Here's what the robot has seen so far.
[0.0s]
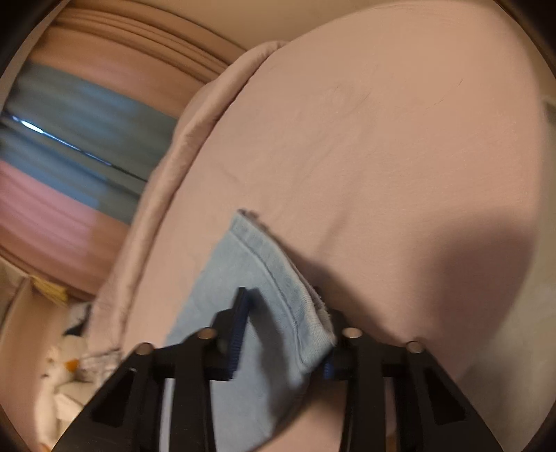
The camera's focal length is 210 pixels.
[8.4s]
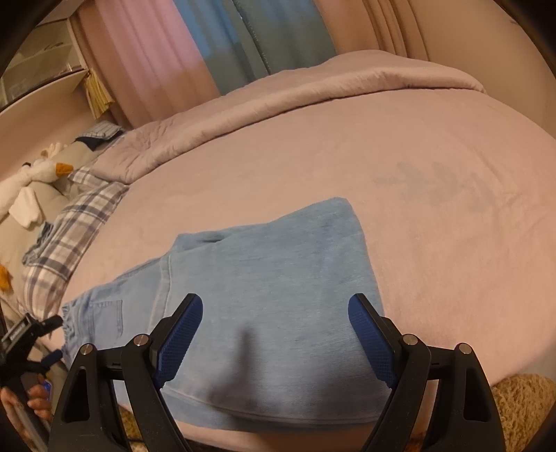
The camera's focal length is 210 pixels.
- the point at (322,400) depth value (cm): 10.4
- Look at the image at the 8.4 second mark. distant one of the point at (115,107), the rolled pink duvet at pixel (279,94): point at (115,107)
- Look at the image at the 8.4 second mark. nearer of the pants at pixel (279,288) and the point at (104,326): pants at pixel (279,288)
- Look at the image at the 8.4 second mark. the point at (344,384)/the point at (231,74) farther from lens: point at (231,74)
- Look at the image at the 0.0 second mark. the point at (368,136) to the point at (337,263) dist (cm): 11.1
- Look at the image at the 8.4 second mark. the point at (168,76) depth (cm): 103.2
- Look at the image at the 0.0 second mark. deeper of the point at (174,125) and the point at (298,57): point at (174,125)
